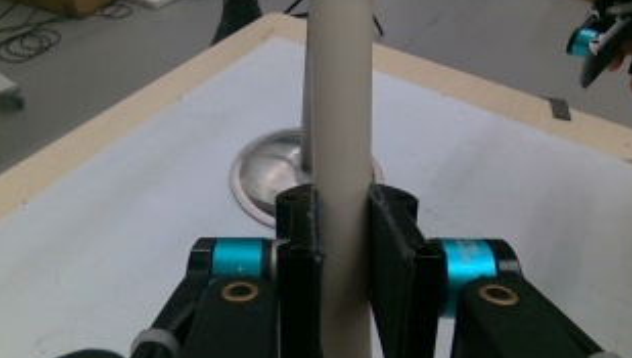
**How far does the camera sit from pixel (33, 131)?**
143.6 cm.

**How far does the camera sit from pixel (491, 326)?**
6.3 cm.

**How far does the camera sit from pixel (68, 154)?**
45.1 cm.

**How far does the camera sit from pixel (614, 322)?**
34.8 cm.

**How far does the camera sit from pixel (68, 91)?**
160.9 cm.

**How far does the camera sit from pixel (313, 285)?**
7.6 cm.

